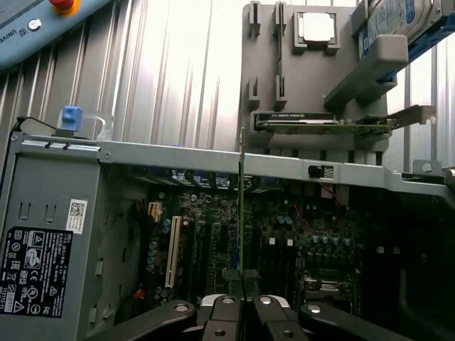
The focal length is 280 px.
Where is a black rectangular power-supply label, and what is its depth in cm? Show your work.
Pixel: (32, 270)
Opposite edges: (31, 315), (38, 228)
Size in pixels = √((38 − 31)² + (315 − 228)²) = 87 px
Real size ≈ 6.4 cm
Distance = focal length × real size / size in pixels = 280 × 6.4 / 87 = 20.6 cm
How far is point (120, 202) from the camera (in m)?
0.270
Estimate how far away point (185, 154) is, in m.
0.217
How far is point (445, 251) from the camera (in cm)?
28.8
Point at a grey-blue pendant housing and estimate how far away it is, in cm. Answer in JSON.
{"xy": [32, 24], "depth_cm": 36.4}
